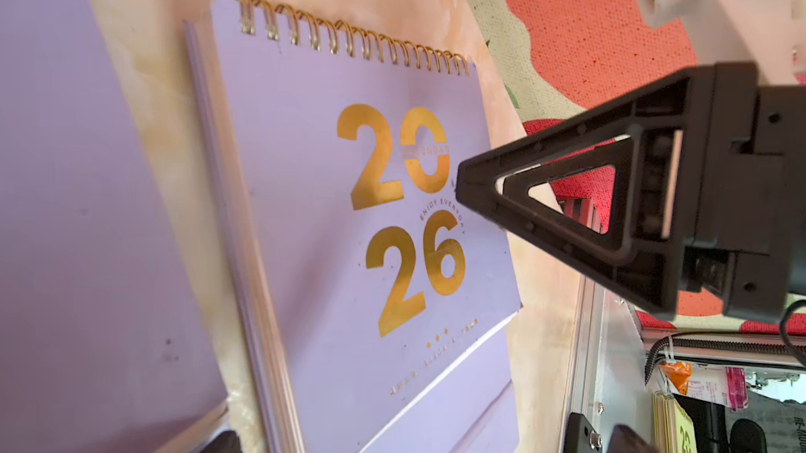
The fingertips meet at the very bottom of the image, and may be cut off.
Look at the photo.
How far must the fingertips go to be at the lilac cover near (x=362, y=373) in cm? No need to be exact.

Approximately 5 centimetres.

